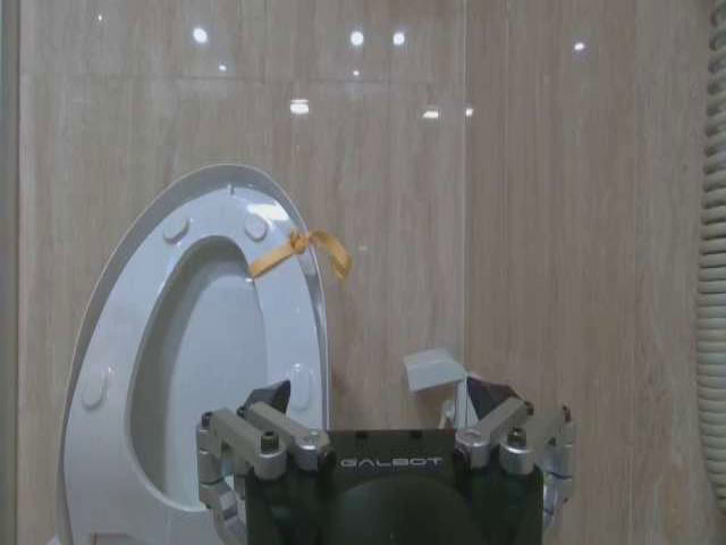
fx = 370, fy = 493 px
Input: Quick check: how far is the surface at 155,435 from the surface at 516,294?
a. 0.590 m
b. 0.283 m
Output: a
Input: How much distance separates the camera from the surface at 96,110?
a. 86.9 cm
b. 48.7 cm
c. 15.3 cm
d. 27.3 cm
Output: a
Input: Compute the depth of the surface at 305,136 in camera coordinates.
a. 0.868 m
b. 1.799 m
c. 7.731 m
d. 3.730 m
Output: a
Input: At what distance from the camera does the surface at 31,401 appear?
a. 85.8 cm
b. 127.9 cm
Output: a
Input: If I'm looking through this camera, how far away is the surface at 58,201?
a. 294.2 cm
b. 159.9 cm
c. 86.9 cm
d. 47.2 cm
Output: c
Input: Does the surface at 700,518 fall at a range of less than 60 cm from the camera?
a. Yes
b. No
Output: a
